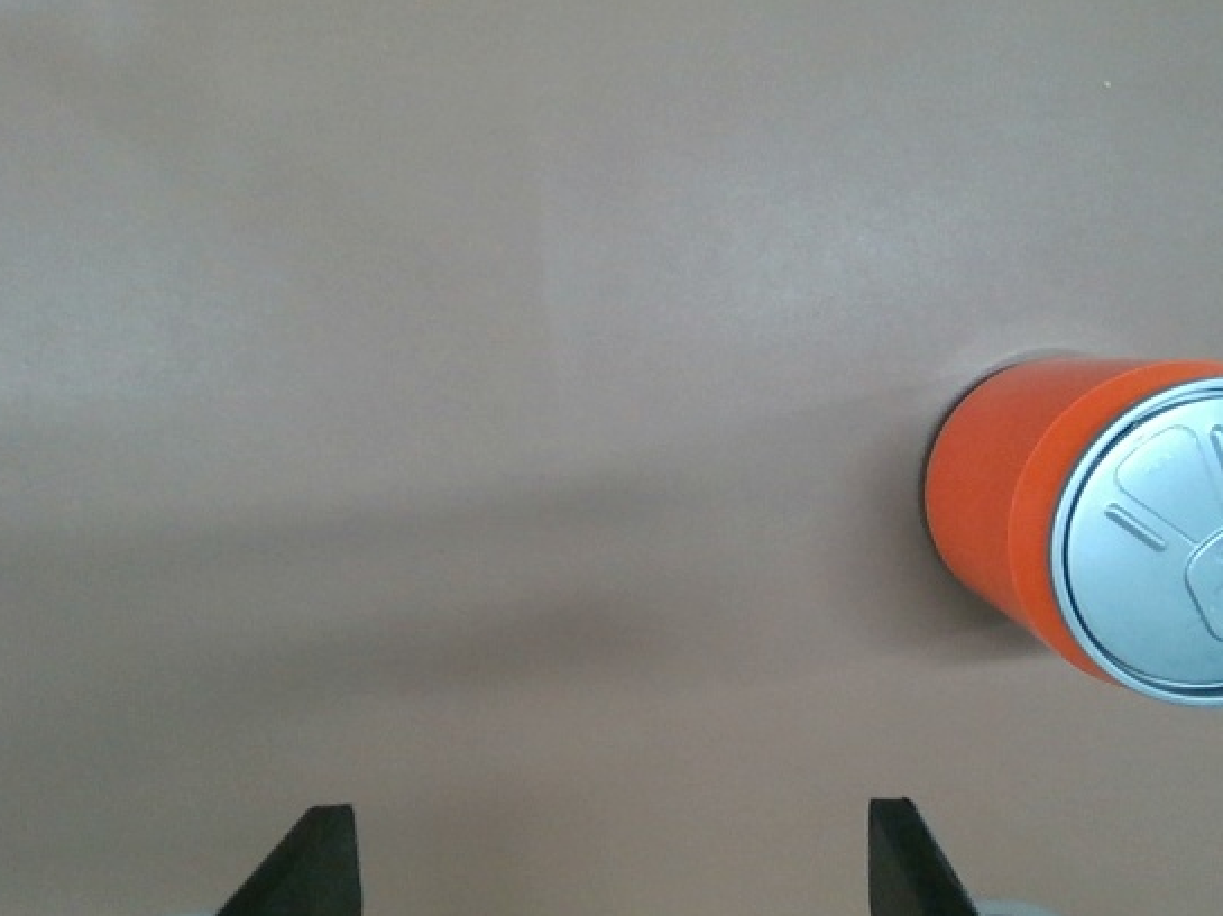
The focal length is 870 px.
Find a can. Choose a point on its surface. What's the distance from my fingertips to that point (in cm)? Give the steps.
Where the fingertips would meet: at (614, 813), depth: about 16.4 cm
Can: at (1168, 515), depth: about 42.5 cm
Ahead = object depth - fingertip depth = 42.5 - 16.4 = 26.1 cm
Right of the fingertips: about 25.5 cm
Down from the fingertips: about -5.1 cm
Straight-line distance = sqrt(ahead^2 + right^2 + down^2) = sqrt(26.1^2 + 25.5^2 + (-5.1)^2) = 36.8 cm
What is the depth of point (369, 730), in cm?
66.3
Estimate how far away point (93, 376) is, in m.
0.621
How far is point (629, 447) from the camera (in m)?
0.625
